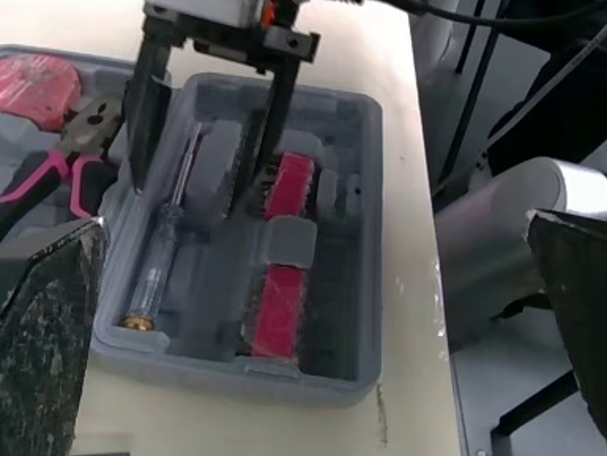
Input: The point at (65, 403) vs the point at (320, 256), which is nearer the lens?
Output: The point at (65, 403)
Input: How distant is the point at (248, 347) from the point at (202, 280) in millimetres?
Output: 39 millimetres
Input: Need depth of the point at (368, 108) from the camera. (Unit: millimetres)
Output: 361 millimetres
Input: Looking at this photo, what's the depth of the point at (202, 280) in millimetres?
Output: 278 millimetres
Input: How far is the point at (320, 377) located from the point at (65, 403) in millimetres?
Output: 178 millimetres
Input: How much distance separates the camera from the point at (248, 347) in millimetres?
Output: 259 millimetres
